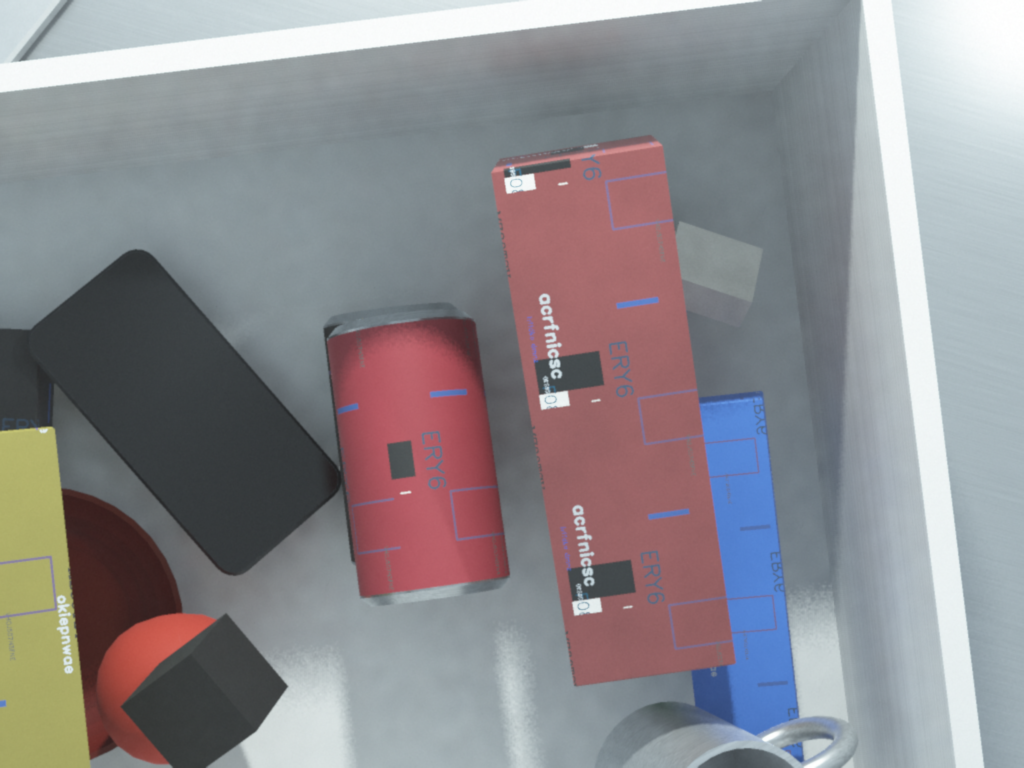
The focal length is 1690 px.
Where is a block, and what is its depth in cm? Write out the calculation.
Pixel: (716, 273)
Edge pixels: (697, 313), (723, 236)
Size in the image = √((723 − 697)² + (313 − 236)²) = 81 px
Real size ≈ 3.9 cm
Distance from the camera = focal length × real size ÷ size in the image = 1690 × 3.9 ÷ 81 = 81.4 cm
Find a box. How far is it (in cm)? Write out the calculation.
Pixel: (614, 408)
Edge pixels: (575, 147), (650, 675)
Size in the image = √((650 − 575)² + (675 − 147)²) = 533 px
Real size ≈ 21.5 cm
Distance from the camera = focal length × real size ÷ size in the image = 1690 × 21.5 ÷ 533 = 68.2 cm
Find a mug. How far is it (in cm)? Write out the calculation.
Pixel: (709, 736)
Edge pixels: (609, 734), (856, 734)
Size in the image = 856 − 609 = 247 px
Real size ≈ 10.7 cm
Distance from the camera = focal length × real size ÷ size in the image = 1690 × 10.7 ÷ 247 = 73.2 cm
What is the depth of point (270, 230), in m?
0.85
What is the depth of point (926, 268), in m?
0.85
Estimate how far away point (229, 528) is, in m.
0.81
